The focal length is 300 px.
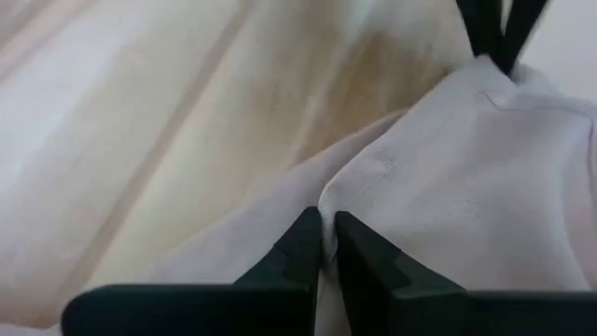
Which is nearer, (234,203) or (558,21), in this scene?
(234,203)

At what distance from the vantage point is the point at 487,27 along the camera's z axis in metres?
0.12

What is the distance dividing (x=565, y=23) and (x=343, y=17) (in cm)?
12.5

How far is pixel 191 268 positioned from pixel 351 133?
82 millimetres

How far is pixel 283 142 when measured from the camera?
125mm

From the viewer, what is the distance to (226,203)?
11.5 centimetres

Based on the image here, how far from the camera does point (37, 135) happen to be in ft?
0.38

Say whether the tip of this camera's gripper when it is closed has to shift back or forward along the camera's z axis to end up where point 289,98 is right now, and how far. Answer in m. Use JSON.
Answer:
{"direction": "forward", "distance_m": 0.023}

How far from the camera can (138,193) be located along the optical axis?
0.370 feet

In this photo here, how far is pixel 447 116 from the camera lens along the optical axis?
13.1cm

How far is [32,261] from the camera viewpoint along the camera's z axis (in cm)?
10.2

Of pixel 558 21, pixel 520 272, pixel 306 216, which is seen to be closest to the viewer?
pixel 306 216

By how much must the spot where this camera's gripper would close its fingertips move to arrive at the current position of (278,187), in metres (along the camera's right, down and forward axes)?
(-0.019, -0.011, 0.010)

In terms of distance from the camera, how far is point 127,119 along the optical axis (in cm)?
12.1

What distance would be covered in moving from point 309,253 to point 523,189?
0.349ft

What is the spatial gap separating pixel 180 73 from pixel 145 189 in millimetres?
52

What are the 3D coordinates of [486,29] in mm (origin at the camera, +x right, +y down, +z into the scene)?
(76, -57, 121)

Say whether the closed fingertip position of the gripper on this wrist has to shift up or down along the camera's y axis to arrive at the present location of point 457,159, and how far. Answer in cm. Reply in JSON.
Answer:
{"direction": "up", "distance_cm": 2.3}

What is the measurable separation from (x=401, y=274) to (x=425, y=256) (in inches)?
2.47

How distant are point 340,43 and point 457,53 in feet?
0.20

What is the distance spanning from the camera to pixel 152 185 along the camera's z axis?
0.11 metres

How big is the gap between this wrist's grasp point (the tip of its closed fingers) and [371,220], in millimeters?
19

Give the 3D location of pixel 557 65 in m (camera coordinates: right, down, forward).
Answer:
(0.133, -0.053, 0.154)

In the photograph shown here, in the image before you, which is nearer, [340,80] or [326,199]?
[326,199]

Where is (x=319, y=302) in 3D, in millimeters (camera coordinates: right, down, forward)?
(7, 49, 109)

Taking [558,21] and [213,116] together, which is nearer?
[213,116]

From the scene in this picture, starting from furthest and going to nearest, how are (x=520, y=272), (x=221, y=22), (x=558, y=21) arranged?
(x=558, y=21), (x=221, y=22), (x=520, y=272)
